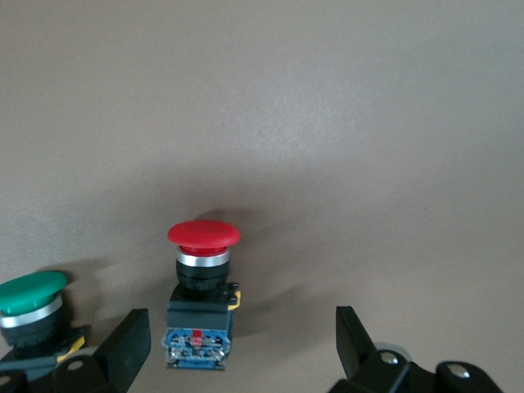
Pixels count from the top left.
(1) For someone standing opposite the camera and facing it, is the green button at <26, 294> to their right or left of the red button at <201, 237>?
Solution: right
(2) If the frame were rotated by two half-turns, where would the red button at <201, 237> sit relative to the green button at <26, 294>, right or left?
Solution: right
